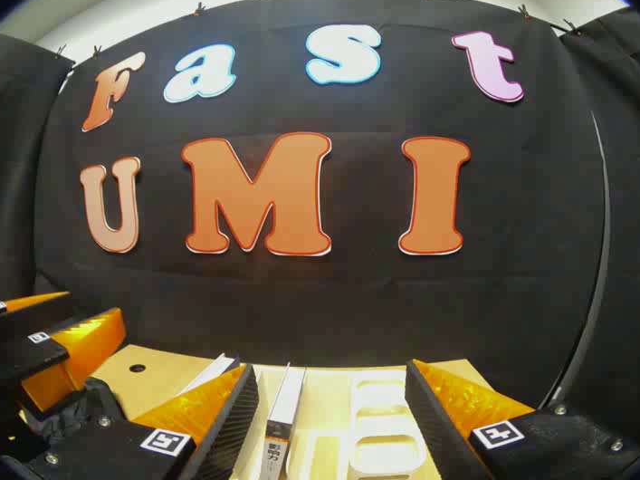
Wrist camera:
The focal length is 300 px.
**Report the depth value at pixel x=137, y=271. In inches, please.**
Around 28.0 in.

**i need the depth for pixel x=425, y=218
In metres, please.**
Around 0.597 m.

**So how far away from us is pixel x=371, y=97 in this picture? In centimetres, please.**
Around 56.8 cm.

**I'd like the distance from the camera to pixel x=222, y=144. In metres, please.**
Around 0.615 m.

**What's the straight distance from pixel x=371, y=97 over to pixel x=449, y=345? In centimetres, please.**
Around 71.5 cm.

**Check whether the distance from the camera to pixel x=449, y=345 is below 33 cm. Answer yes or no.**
No.

